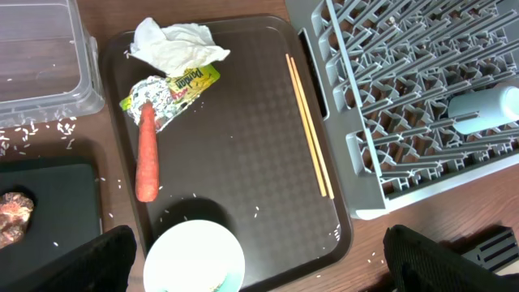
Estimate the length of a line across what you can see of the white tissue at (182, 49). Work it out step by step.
Actual size ≈ 13.4 cm
Edges: (131, 43), (226, 55)
Size in pixels = √((226 - 131)² + (55 - 43)²) = 96 px
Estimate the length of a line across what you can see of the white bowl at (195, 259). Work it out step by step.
Actual size ≈ 11.4 cm
Edges: (147, 255), (243, 255)
Size in pixels = 243 - 147 = 96 px
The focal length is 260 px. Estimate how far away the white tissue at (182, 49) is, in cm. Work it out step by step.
Depth = focal length × actual size / size in pixels = 260 × 13.4 / 96 = 36.3 cm
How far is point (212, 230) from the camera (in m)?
0.34
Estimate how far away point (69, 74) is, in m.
0.35
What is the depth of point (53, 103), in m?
0.27
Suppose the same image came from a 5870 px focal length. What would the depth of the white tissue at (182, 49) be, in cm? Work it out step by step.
Depth = focal length × actual size / size in pixels = 5870 × 13.4 / 96 = 819.4 cm
